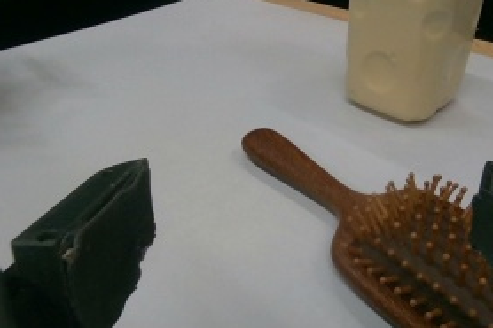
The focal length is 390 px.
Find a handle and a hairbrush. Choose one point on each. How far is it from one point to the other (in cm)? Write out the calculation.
Handle: pixel (277, 155), depth ≈ 27.0 cm
Hairbrush: pixel (406, 261), depth ≈ 18.1 cm
Offset across the image ≈ 7.9 cm
Depth offset = 27.0 - 18.1 = 8.9 cm
Straight-line distance = √(offset across the image² + depth offset²) = √(7.9² + 8.9²) = 11.9 cm
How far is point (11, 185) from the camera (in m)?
0.283
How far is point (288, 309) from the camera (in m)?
0.194
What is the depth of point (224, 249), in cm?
22.6
